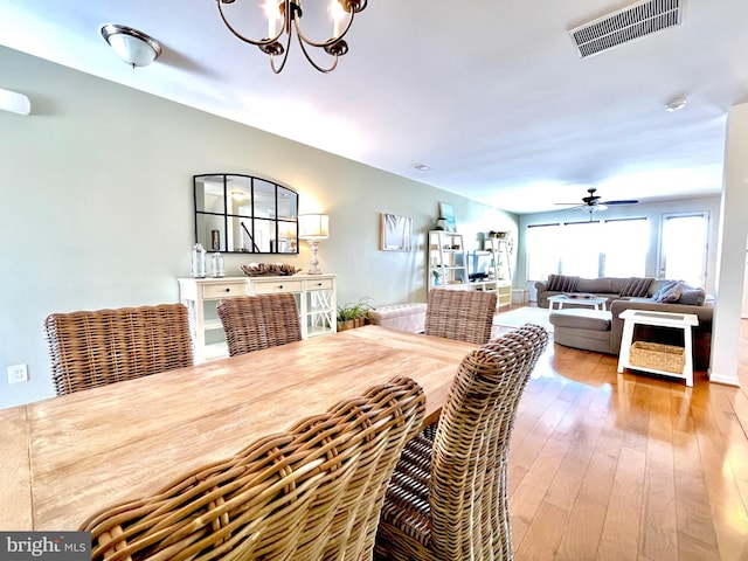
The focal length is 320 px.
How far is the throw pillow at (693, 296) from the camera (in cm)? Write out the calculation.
Edges: (678, 300), (705, 300)
Real size ≈ 29.1 cm
Apparent size = 705 - 678 = 27 px
Distance = focal length * real size / apparent size = 320 * 29.1 / 27 = 344.9 cm
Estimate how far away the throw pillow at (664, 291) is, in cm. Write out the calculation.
Edges: (674, 280), (655, 302)
Real size ≈ 37.7 cm
Apparent size = sqrt((674 - 655)^2 + (302 - 280)^2) = 29 px
Distance = focal length * real size / apparent size = 320 * 37.7 / 29 = 416.0 cm
